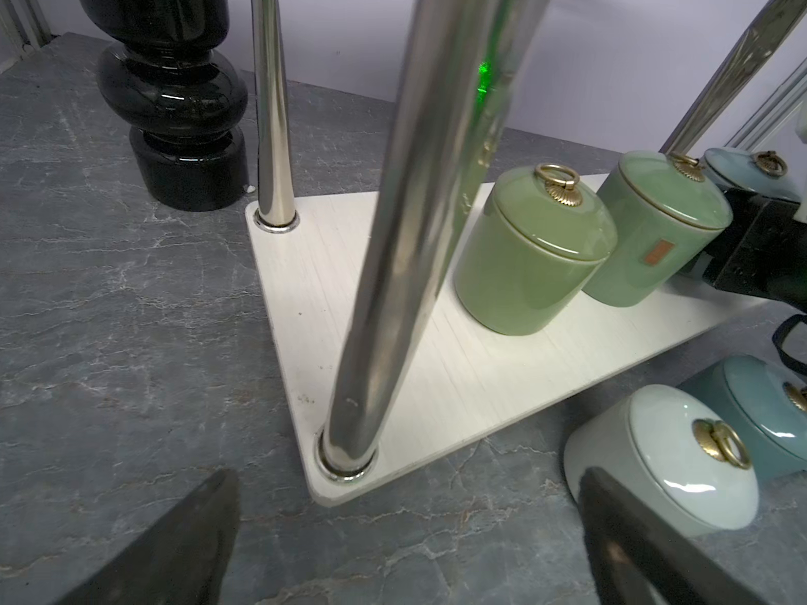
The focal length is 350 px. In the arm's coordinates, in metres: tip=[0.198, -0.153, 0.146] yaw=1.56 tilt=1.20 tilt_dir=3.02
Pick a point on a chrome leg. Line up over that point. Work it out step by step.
Chrome leg: pixel (401, 271)
Spot straight below the gripper: (339, 551)
Gap right in the picture ≈ -0.014 m (measured in the arm's xy plane; from this camera angle, the point appears right of the landing spot)
Gap up in the picture ≈ 0.020 m
Picture right, in the arm's axes = (cos(yaw), sin(yaw)) = (cos(1.56), sin(1.56)) = (0.011, 1.000)
Picture up, in the arm's axes = (-sin(yaw), cos(yaw)) = (-1.000, 0.011)
Move = gap right · picture right + gap up · picture up = -0.014 · (0.011, 1.000) + 0.020 · (-1.000, 0.011) = (-0.020, -0.014) m
Target = tip + move = (0.198, -0.153) + (-0.020, -0.014) = (0.178, -0.167) m
Length of the move = √((-0.020)² + (-0.014)²) = 0.024 m
Lined up already (within 0.02 m)? 0.024 ≥ 0.02, so no
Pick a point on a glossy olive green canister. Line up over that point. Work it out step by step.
Glossy olive green canister: pixel (542, 239)
Spot straight below the gripper: (339, 551)
Gap right in the picture ≈ 0.074 m
Gap up in the picture ≈ 0.110 m
Picture right, in the arm's axes = (cos(yaw), sin(yaw)) = (cos(1.56), sin(1.56)) = (0.011, 1.000)
Picture up, in the arm's axes = (-sin(yaw), cos(yaw)) = (-1.000, 0.011)
Move = gap right · picture right + gap up · picture up = 0.074 · (0.011, 1.000) + 0.110 · (-1.000, 0.011) = (-0.109, 0.075) m
Target = tip + move = (0.198, -0.153) + (-0.109, 0.075) = (0.089, -0.078) m
Length of the move = √((-0.109)² + 0.075²) = 0.132 m
Lined up already (within 0.02 m)? 0.132 ≥ 0.02, so no
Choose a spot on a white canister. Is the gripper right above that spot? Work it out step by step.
White canister: pixel (659, 441)
Spot straight below the gripper: (339, 551)
Gap right in the picture ≈ 0.158 m
Gap up in the picture ≈ 0.041 m
Picture right, in the arm's axes = (cos(yaw), sin(yaw)) = (cos(1.56), sin(1.56)) = (0.011, 1.000)
Picture up, in the arm's axes = (-sin(yaw), cos(yaw)) = (-1.000, 0.011)
Move = gap right · picture right + gap up · picture up = 0.158 · (0.011, 1.000) + 0.041 · (-1.000, 0.011) = (-0.039, 0.158) m
Target = tip + move = (0.198, -0.153) + (-0.039, 0.158) = (0.159, 0.005) m
Length of the move = √((-0.039)² + 0.158²) = 0.163 m
Lined up (within 0.02 m)? 0.163 ≥ 0.02, so no
